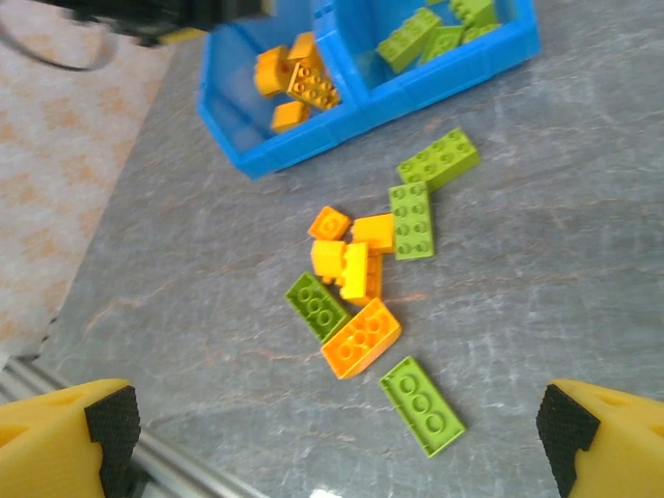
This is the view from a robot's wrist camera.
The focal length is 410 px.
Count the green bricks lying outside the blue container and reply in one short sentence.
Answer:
There are four green bricks outside the blue container.
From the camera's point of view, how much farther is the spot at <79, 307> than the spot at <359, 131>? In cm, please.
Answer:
19.8 centimetres
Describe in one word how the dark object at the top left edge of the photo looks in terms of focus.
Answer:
Blurry
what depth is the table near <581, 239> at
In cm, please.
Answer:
28.7 centimetres
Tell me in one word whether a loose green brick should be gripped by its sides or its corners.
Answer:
Sides
